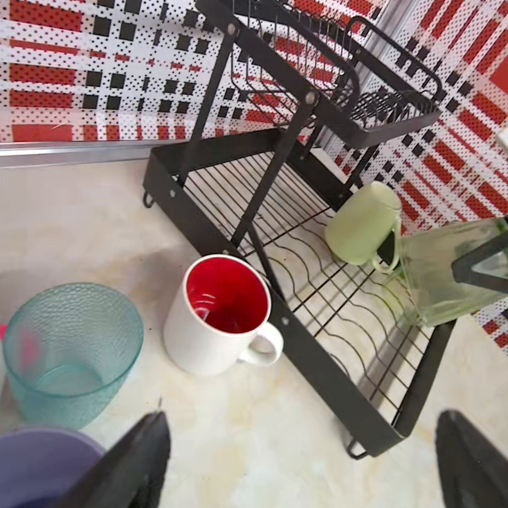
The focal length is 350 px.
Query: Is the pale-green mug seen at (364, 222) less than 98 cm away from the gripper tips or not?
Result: yes
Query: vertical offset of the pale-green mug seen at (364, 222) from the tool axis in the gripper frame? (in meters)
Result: 0.129 m down
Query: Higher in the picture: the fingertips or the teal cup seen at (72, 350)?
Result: the teal cup seen at (72, 350)
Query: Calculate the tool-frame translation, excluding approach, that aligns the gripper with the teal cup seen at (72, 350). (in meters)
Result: 0.187 m left, then 0.124 m down
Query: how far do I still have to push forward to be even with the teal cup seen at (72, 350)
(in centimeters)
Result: 15.3 cm
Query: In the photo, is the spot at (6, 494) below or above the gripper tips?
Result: below
